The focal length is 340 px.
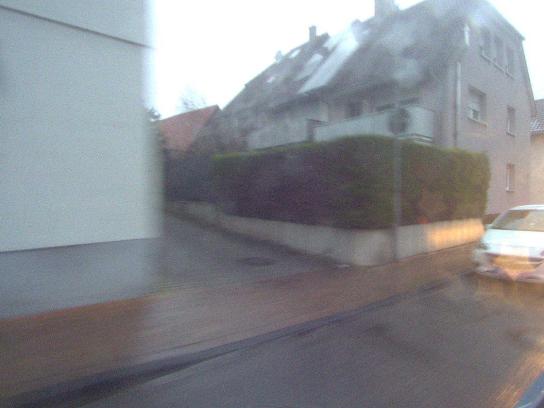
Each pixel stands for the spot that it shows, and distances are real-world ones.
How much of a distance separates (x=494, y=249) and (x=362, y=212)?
2.56 metres

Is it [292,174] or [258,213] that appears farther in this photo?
[258,213]

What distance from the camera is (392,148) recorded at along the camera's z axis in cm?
734

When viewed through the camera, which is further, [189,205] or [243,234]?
[189,205]

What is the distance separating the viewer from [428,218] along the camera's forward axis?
8.64 metres

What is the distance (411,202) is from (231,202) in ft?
19.3

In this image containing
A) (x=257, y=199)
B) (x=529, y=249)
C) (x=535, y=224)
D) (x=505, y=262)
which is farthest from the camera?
(x=257, y=199)

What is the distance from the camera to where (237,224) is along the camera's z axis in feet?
37.6

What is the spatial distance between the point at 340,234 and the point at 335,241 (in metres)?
0.24

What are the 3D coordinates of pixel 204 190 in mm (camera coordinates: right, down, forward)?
(-2601, -486, 13203)

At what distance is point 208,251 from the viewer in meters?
8.08

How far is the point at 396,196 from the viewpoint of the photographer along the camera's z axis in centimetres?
758

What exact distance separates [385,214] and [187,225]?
707 cm

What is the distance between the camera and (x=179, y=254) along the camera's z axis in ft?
25.1

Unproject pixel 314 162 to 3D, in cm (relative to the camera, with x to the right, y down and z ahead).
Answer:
(104, -99, 824)

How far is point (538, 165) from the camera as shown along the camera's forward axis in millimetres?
21819

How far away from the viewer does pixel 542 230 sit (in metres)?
6.23

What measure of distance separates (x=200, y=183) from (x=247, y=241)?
4.76 metres

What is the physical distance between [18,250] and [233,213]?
7.76 meters

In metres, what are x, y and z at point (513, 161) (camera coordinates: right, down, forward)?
(11.93, -2.02, 16.25)

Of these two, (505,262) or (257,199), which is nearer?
(505,262)

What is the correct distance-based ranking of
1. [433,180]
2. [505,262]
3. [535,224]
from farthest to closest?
[433,180], [535,224], [505,262]

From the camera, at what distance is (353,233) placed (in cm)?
755
